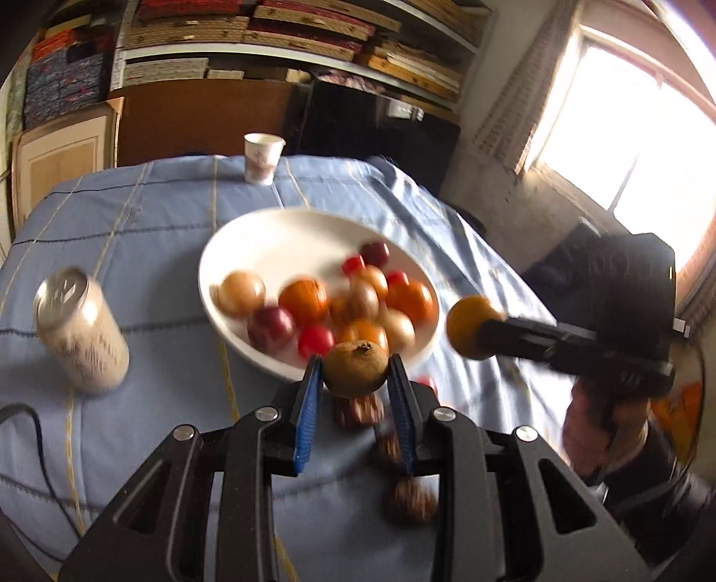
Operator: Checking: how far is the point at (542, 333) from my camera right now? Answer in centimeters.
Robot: about 11.8 cm
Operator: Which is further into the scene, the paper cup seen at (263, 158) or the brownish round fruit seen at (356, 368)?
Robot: the paper cup
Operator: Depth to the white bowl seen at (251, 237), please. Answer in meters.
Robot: about 0.305 m
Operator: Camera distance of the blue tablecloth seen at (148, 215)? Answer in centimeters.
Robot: about 30.9 cm
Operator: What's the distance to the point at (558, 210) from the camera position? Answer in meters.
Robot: about 1.126 m
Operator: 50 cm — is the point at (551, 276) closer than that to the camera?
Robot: no
